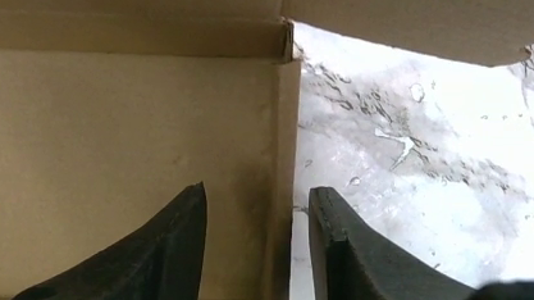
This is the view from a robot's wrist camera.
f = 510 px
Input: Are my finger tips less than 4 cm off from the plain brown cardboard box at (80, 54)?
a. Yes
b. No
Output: b
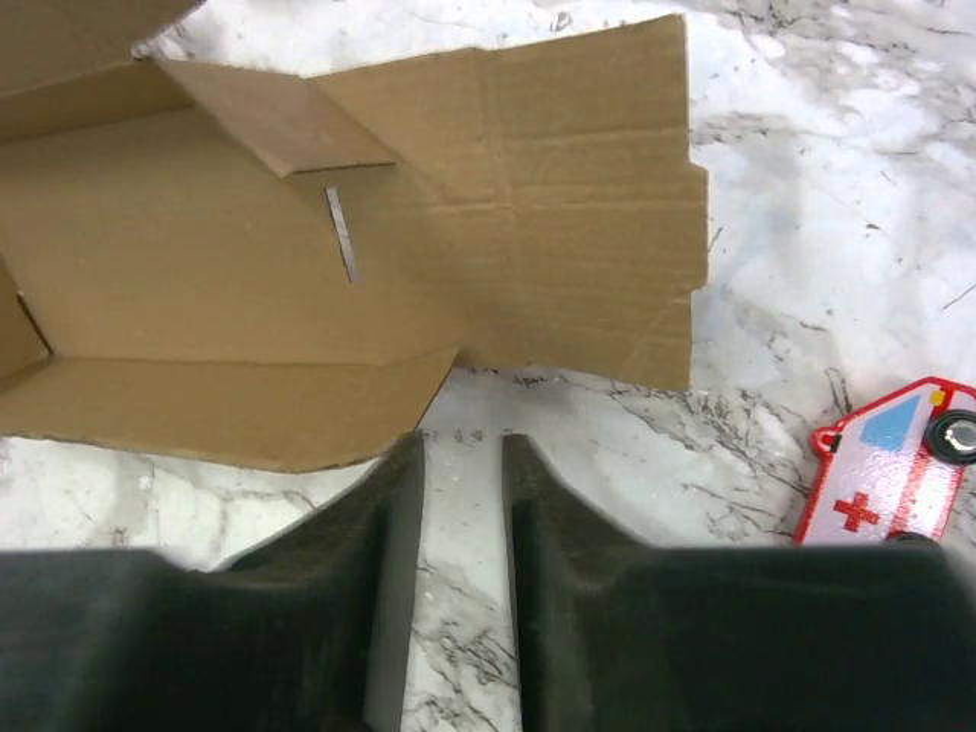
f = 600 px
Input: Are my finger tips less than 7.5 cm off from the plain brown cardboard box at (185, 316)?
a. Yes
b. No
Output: b
